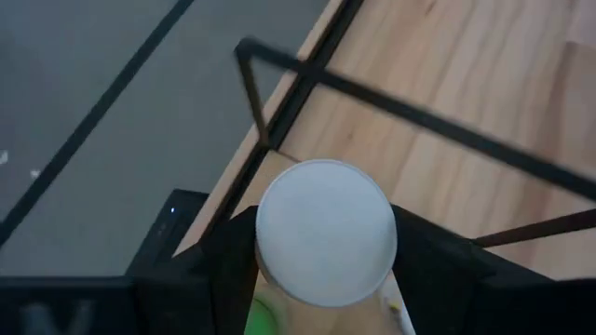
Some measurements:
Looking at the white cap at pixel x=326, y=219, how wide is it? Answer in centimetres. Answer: approximately 4.3 centimetres
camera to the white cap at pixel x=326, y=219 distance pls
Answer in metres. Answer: approximately 0.091 metres
